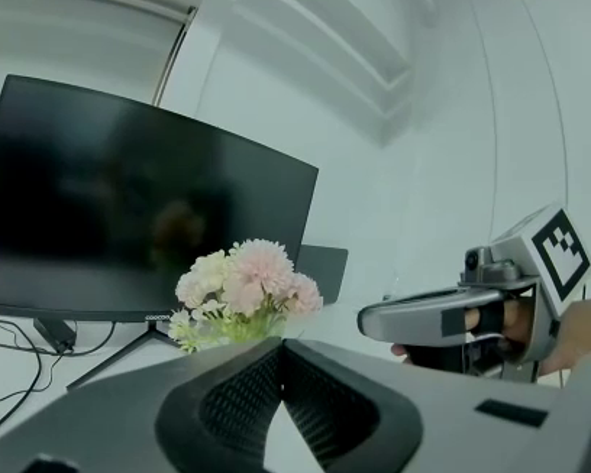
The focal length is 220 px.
Q1. Estimate the real-world distance between point column 283, row 259 and the flowers at column 239, row 294. Report lengths in centimeters. Number only.
A1. 5.2

Q2. depth from camera for the flowers at column 239, row 294
Report lengths in centimeters. Number only.
A2. 19.2

Q3. distance camera point column 225, row 294
Report lengths in centimeters. Number only.
A3. 19.4

Q4. Measure point column 244, row 418 to point column 274, row 174, straight line. Report lengths in centimeters. Number only.
A4. 42.1

Q5. I want to know how far point column 281, row 236 is from point column 442, row 172. Report lengths in centimeters. Number only.
A5. 88.6

Q6. Which is nearer in depth, point column 244, row 418 or point column 442, row 172?
A6. point column 244, row 418

Q7. Point column 274, row 174 or point column 283, row 259: which one is farther away from the camera?
A7. point column 274, row 174

Q8. farther from camera: point column 375, row 314 than point column 281, row 236? (yes/no)
A8. No.

